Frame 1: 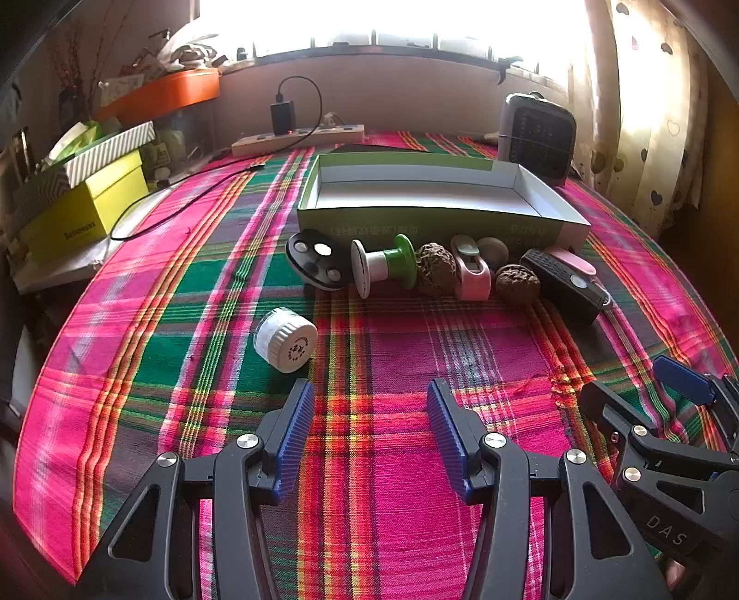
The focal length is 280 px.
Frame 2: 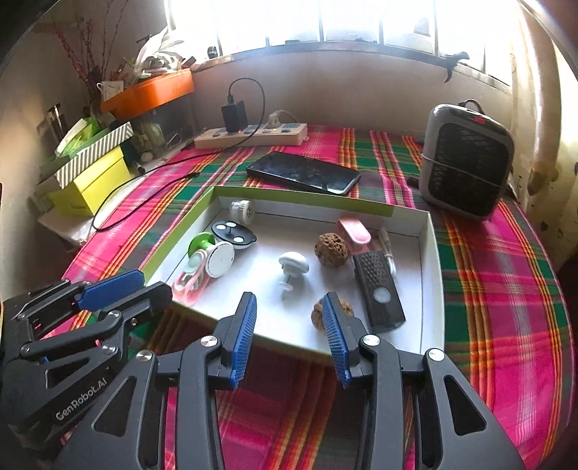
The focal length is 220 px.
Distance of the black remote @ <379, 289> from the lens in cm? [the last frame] Its depth is about 15.2 centimeters.
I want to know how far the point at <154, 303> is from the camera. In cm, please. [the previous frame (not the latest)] Maybe 17.2 centimeters.
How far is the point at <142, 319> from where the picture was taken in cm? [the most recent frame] Close to 10.4 centimeters.
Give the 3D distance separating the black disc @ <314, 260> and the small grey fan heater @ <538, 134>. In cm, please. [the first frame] I'd say 37.1 centimeters.
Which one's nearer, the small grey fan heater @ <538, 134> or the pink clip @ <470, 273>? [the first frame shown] Pretty sure it's the pink clip.
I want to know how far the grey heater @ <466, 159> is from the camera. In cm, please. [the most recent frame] Roughly 17.7 centimeters from the viewpoint.
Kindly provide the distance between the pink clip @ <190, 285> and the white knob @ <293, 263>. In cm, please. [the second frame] approx 8.9 centimeters
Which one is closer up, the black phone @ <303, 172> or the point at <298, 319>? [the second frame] The point at <298, 319>, I think.
